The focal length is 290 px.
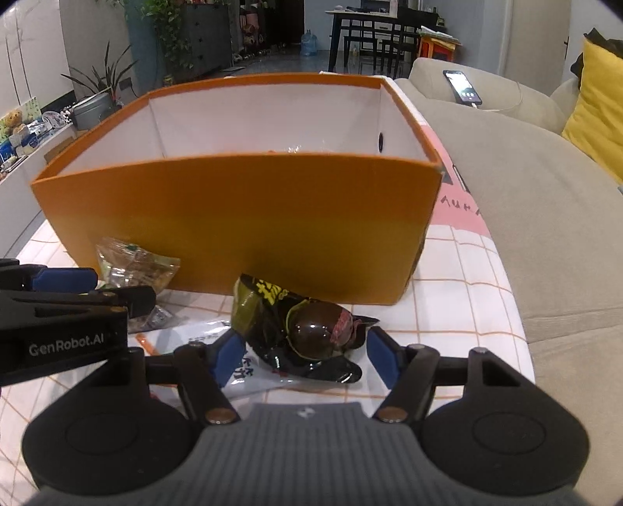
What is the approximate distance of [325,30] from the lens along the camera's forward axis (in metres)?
3.579

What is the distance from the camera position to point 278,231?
0.542ft

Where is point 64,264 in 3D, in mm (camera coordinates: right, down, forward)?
(-271, 1, 243)

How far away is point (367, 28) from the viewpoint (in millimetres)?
2525

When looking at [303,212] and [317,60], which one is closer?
[303,212]

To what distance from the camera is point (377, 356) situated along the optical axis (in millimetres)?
119

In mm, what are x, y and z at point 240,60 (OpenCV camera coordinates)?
(-1019, -3067, 3551)

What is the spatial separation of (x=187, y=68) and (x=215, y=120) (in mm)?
2901

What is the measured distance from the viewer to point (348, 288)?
0.651ft

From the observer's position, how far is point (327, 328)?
0.540 ft

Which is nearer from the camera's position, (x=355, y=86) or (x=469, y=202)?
(x=355, y=86)

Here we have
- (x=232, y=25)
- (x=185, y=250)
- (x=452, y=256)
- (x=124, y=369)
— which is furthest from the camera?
(x=232, y=25)

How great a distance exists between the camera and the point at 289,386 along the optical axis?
17.1cm

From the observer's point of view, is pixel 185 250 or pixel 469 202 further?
pixel 469 202

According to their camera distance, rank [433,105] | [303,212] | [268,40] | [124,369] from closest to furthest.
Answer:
[124,369]
[303,212]
[433,105]
[268,40]

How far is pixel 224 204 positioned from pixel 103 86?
7.158ft

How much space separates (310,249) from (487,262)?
0.182 metres

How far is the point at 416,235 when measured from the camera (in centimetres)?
15.9

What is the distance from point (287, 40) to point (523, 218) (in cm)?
590.3

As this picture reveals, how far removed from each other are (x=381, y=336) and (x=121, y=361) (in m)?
0.100

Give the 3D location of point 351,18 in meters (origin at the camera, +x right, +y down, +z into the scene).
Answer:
(0.464, -2.600, 2.252)

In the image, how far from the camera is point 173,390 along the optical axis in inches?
6.01

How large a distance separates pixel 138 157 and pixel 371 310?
12.59 inches
